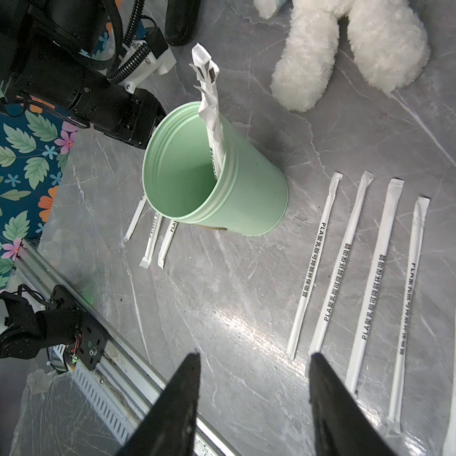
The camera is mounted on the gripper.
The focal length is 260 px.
[request] How far away does the mint-green cup near (240, 203) sit from the point where this was shot?
[reply] 0.255 meters
[request] How far across, left or right, is the mint-green cup near (240, 203) from the jaws?
[reply] left 0.007 meters
